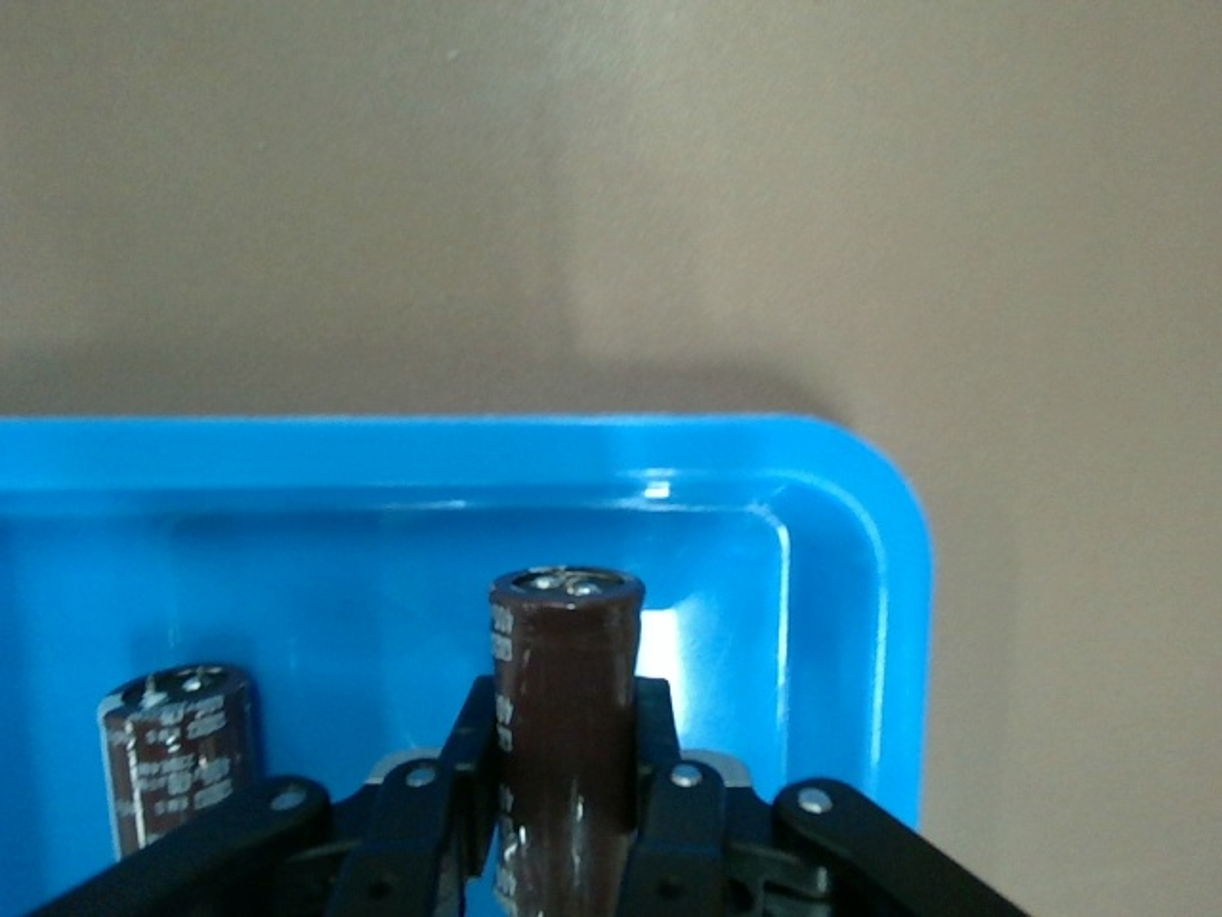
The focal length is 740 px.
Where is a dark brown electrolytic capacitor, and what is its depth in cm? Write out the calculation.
Location: (566, 621)
Edges: (499, 742), (634, 742)
Size in pixels = 634 - 499 = 135 px
True size ≈ 2.5 cm
Distance = focal length * true size / size in pixels = 740 * 2.5 / 135 = 13.7 cm
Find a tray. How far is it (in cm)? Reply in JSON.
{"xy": [325, 554], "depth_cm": 18.2}
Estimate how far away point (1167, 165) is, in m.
0.19
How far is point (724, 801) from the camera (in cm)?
11.3
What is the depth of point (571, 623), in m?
0.13
